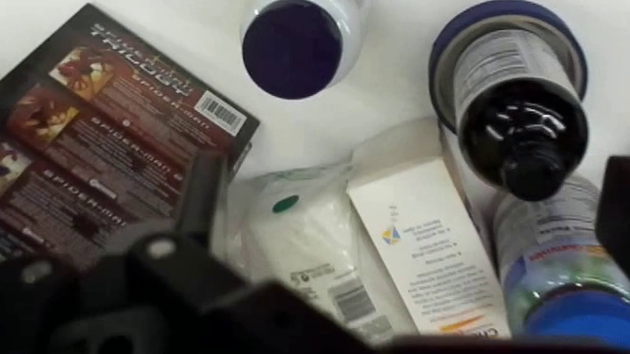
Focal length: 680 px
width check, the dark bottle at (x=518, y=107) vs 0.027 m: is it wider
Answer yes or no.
yes

